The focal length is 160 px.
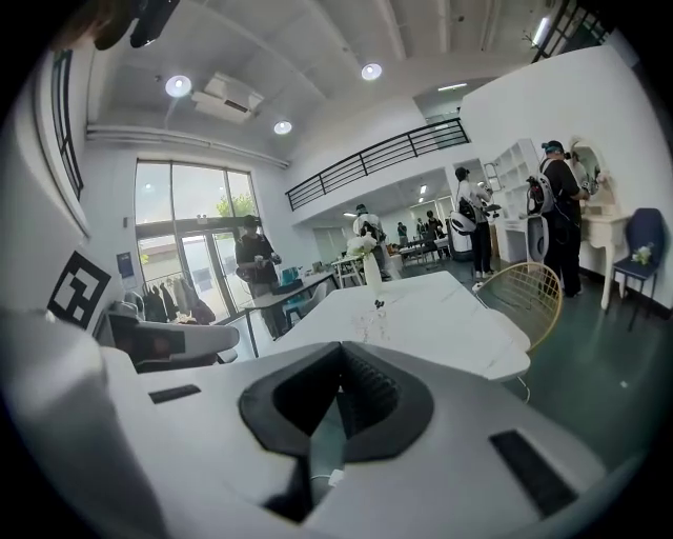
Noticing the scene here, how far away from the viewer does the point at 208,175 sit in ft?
11.04

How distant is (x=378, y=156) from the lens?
151.95 inches

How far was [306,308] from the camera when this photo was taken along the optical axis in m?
1.31

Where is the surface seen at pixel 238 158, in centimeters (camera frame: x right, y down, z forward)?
(-324.3, -341.8, 394.9)

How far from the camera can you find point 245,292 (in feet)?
13.19

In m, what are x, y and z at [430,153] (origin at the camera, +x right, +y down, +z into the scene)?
(2.228, -2.801, 3.134)

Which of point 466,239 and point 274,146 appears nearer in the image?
point 466,239

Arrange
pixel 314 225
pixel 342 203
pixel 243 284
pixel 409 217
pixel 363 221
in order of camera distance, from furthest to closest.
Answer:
pixel 314 225 > pixel 409 217 > pixel 342 203 > pixel 243 284 > pixel 363 221

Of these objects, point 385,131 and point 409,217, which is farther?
point 409,217

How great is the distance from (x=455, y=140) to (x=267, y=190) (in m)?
5.81

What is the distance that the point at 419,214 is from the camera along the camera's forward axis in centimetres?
545.2

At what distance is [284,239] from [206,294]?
2948 mm

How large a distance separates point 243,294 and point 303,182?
13.466 ft

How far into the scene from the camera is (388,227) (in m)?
6.11

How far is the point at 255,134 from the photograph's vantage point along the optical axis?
4.02m

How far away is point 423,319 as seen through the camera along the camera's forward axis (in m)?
0.44

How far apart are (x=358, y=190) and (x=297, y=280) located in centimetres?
364.8

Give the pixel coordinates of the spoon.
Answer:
[378,305]
